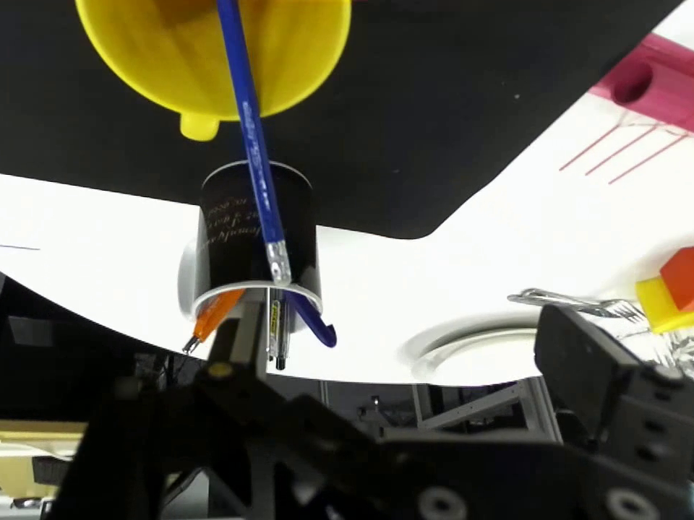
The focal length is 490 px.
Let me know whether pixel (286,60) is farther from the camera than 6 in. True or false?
True
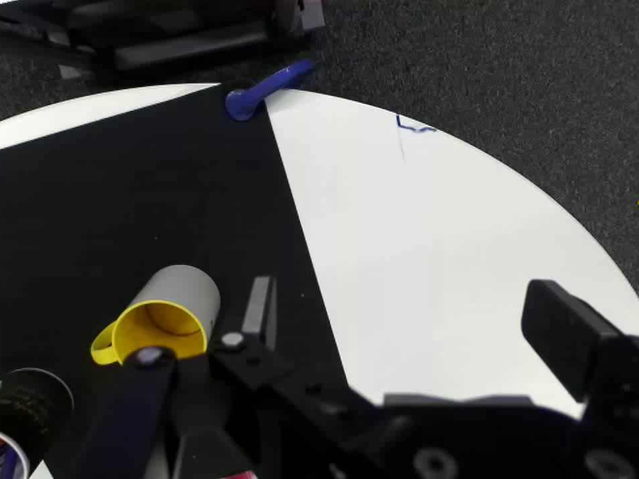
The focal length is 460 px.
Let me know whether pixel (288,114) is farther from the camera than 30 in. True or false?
False
